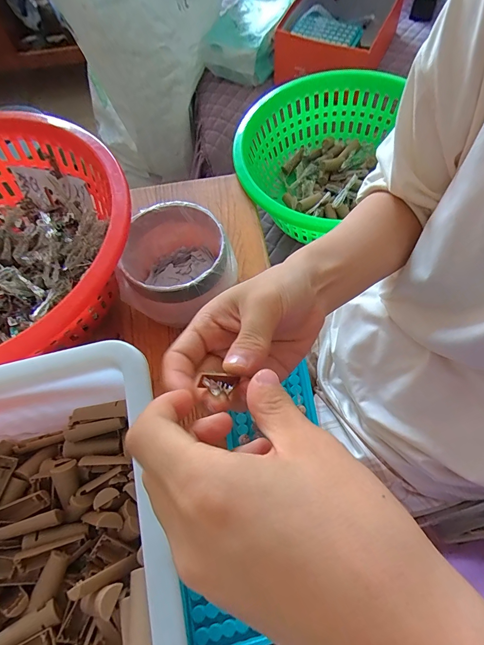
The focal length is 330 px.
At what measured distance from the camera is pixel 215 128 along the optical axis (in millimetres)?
760

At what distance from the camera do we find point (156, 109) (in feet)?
2.59

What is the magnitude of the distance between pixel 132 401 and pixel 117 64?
70.9cm

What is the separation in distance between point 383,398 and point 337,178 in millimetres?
420

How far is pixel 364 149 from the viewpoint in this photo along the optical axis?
62.1 cm

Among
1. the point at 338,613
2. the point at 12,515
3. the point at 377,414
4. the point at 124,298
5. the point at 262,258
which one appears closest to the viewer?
the point at 338,613

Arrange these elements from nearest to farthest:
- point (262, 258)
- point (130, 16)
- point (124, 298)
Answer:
point (124, 298), point (262, 258), point (130, 16)

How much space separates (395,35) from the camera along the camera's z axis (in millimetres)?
781

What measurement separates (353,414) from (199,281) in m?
0.23

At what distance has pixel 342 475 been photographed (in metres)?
0.10

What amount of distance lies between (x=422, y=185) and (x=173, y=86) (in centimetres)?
66.9

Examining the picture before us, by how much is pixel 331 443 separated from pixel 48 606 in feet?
0.92

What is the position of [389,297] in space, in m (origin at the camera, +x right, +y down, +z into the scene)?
(0.151, -0.024, 0.334)

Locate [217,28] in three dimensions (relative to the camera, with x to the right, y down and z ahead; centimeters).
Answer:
(-4.7, -60.1, 75.4)

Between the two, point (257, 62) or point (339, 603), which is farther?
point (257, 62)

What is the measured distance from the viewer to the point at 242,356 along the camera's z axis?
0.560 ft

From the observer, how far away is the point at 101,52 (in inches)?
25.65

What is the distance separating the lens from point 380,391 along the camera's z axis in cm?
34.9

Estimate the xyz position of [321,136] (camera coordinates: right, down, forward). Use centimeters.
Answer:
(15.0, -34.1, 64.6)

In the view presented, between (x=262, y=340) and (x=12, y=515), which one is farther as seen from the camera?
(x=12, y=515)

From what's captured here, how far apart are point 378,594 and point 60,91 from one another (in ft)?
6.54

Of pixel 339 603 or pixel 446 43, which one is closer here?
pixel 339 603

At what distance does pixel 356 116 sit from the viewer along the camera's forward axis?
60.7cm
